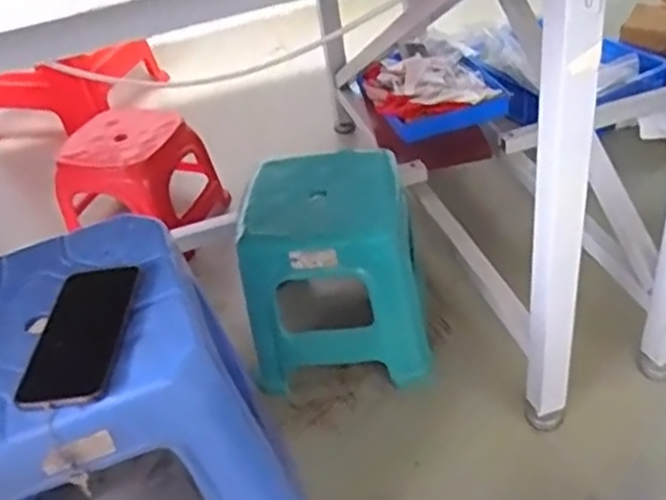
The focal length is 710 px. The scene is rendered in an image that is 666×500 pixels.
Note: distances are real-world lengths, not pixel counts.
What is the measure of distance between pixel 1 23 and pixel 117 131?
1.03 m

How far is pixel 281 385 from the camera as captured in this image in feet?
3.67

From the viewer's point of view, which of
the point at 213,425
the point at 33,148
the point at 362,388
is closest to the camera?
the point at 213,425

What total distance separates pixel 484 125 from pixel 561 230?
0.63 meters

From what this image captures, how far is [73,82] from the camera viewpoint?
1855mm

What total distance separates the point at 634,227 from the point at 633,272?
0.208 ft

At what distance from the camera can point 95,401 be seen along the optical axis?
0.59 metres

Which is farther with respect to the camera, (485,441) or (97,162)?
(97,162)

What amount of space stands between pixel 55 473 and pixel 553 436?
667mm

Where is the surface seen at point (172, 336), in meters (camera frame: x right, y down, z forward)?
(-0.138, 0.075, 0.615)

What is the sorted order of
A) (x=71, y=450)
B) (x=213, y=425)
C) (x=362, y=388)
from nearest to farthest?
(x=71, y=450), (x=213, y=425), (x=362, y=388)

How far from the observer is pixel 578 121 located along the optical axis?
2.259 feet

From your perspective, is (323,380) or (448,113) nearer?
(323,380)

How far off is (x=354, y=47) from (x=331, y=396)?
0.76 m

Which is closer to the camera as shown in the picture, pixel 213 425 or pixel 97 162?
pixel 213 425

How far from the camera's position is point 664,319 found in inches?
37.40

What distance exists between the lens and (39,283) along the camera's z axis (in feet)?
2.36

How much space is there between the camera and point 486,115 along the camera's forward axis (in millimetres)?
1354

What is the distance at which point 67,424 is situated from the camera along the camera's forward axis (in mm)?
586

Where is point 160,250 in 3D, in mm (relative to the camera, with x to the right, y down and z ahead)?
(-180, 1, 747)

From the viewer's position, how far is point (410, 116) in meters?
1.30

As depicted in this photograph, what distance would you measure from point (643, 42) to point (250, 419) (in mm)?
1362

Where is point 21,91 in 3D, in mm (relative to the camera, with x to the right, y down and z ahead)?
(-786, -401, 1828)
